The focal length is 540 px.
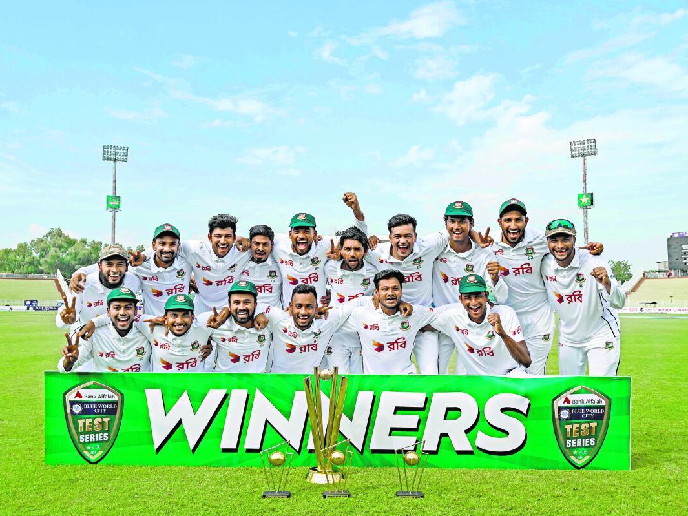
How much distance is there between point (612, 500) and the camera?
4.36 meters

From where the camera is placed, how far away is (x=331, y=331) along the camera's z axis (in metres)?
6.07

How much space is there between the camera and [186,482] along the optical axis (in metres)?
4.66

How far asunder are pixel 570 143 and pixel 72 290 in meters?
44.3

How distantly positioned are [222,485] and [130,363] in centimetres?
209

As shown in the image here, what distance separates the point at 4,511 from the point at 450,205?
207 inches

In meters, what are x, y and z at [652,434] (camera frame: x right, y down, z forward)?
(3.65, 2.09, 6.33)

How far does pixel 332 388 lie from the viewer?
470 cm

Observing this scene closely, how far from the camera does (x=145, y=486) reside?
4.59 metres

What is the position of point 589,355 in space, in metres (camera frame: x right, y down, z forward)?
(3.03, 1.20, 6.60)

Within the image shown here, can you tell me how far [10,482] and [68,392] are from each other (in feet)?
2.82

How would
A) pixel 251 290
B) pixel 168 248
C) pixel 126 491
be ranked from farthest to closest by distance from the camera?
pixel 168 248 → pixel 251 290 → pixel 126 491

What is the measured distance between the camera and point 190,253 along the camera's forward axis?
7111 mm

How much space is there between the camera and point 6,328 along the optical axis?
77.1 feet

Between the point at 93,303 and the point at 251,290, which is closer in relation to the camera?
the point at 251,290

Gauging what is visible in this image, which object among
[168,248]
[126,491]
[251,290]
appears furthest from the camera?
[168,248]

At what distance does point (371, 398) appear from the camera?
197 inches

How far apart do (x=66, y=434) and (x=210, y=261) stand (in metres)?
2.68

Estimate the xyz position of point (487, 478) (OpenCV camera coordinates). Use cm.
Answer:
(128, 197, 478)

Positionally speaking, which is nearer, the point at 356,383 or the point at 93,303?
the point at 356,383

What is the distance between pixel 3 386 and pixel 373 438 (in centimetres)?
780

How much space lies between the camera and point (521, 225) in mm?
6366
